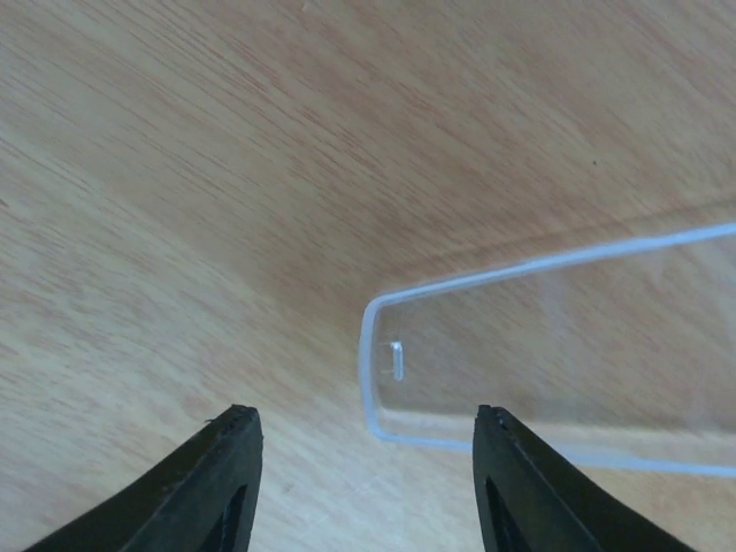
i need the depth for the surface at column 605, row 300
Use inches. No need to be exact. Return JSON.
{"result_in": 5}

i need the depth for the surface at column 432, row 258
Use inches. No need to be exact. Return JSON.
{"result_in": 5}

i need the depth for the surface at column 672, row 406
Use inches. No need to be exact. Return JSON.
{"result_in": 5}

